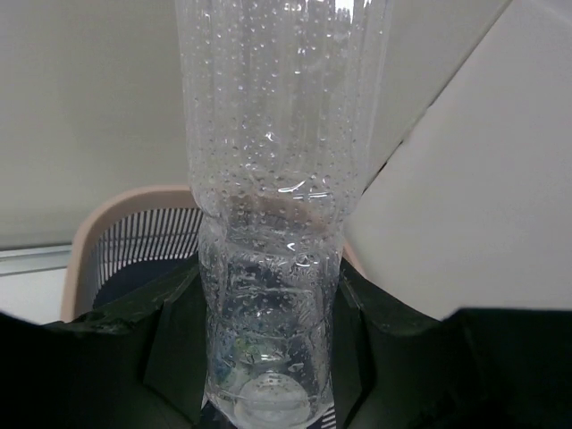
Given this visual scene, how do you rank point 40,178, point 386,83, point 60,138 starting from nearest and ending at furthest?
point 60,138 < point 40,178 < point 386,83

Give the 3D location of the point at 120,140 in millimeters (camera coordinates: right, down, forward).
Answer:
(-216, -101, 456)

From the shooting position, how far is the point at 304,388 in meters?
0.123

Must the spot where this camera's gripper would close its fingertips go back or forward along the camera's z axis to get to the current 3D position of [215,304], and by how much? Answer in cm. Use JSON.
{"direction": "back", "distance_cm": 3.0}

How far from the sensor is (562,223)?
0.490 metres

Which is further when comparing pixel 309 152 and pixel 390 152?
pixel 390 152

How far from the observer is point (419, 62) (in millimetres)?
551

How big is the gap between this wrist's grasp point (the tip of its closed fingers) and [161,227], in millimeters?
198

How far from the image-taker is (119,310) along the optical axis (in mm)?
80

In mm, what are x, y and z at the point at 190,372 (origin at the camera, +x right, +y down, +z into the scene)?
(-28, 46, 104)

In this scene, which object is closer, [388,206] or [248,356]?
[248,356]

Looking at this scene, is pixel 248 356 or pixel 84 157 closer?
pixel 248 356

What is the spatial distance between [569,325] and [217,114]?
102mm

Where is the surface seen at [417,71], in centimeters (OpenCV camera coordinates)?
(21.5, -23.8, 56.8)

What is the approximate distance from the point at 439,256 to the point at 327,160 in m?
0.613

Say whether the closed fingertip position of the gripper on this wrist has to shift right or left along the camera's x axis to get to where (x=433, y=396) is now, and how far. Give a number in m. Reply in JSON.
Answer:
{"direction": "right", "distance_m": 0.026}

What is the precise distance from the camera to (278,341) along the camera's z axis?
11.7 cm

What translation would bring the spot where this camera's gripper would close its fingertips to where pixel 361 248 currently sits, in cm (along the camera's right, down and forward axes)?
(18.5, 5.7, 68.2)

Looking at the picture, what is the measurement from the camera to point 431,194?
0.665 meters

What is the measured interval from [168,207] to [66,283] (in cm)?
10.1

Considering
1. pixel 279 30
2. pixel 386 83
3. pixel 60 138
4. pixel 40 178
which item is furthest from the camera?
pixel 386 83

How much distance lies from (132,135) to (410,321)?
46.3 centimetres

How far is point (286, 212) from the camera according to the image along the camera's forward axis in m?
0.113

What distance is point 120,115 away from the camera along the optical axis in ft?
1.405

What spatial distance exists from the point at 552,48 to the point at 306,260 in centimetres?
57.9

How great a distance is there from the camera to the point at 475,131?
587mm

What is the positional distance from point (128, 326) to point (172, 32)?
39.0cm
